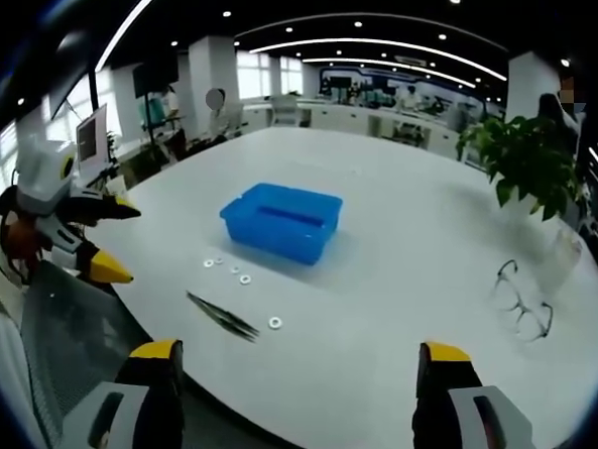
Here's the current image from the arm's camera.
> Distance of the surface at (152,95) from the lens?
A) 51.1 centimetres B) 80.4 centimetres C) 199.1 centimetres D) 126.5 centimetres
D
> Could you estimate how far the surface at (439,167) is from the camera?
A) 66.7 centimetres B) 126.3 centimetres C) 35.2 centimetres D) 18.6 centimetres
A
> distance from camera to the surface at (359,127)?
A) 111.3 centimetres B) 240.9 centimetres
B
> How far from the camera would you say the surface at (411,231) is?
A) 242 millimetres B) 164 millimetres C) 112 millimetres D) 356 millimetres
D
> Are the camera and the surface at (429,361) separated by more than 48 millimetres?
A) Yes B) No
A
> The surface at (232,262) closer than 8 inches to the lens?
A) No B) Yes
A
